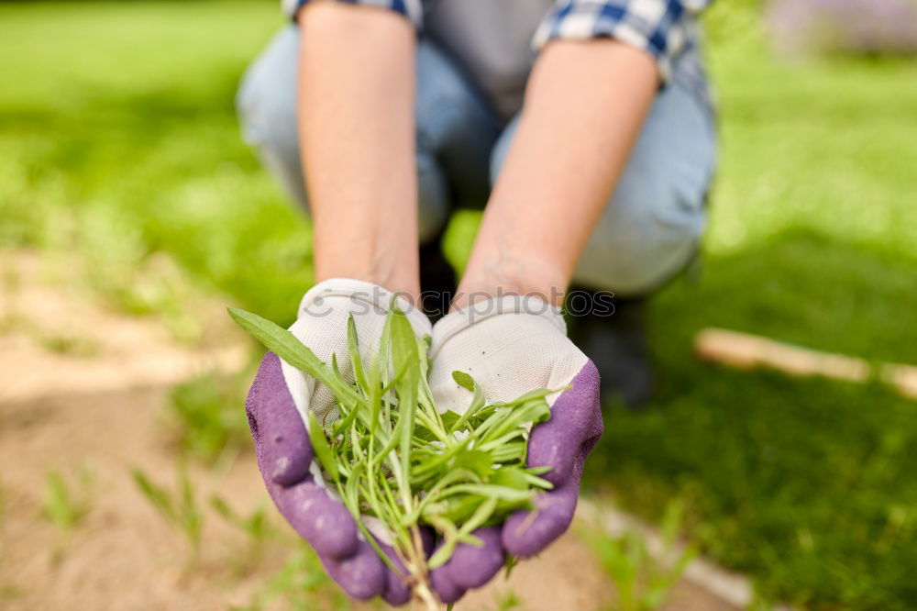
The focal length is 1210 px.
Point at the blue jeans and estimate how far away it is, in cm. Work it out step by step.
Position in the image: (482, 147)
Edges: (240, 95), (702, 209)
Apparent span = √((702 - 240)² + (209 - 95)²) = 476 px
True span ≈ 36.9 cm
Distance from the camera = focal length × true span / apparent span = 1210 × 36.9 / 476 = 93.8 cm
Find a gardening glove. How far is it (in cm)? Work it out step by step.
Position in the image: (292, 438)
Edges: (319, 284), (352, 595)
Apparent span = √((352 - 319)² + (595 - 284)²) = 313 px
True span ≈ 15.8 cm
Distance from the camera = focal length × true span / apparent span = 1210 × 15.8 / 313 = 61.1 cm
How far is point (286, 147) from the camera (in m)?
0.940
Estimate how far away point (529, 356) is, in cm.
66.4
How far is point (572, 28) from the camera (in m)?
0.783
